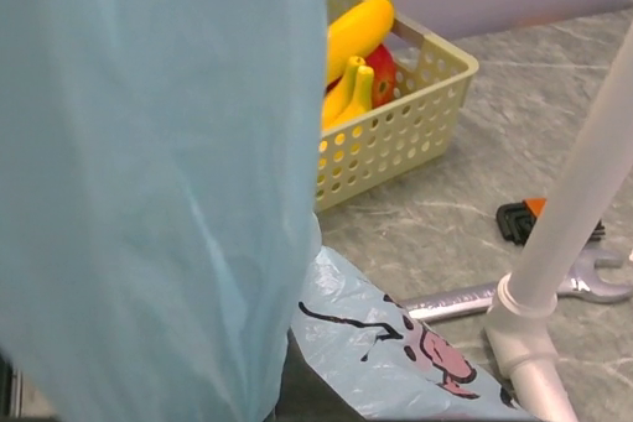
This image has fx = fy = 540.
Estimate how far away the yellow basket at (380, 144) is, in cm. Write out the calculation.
True size ≈ 14.6 cm
Opposite edges: (347, 198), (447, 42)
Apparent size = √((447 - 347)² + (198 - 42)²) = 185 px
Depth = focal length · true size / apparent size = 540 · 14.6 / 185 = 42.6 cm
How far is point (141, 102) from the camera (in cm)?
5.2
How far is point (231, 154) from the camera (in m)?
0.063
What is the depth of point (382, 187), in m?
0.442
